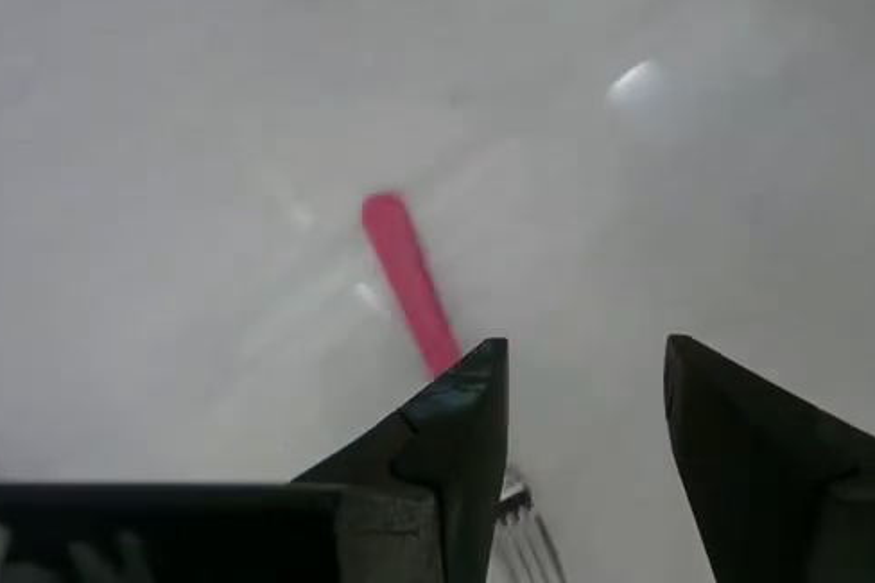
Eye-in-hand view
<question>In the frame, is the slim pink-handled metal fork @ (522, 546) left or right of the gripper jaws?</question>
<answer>left</answer>
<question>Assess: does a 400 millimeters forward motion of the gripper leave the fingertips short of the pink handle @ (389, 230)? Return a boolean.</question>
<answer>false</answer>
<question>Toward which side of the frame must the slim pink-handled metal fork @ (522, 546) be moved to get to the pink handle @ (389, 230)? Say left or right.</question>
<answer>left</answer>
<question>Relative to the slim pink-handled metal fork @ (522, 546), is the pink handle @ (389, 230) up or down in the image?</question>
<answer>up</answer>
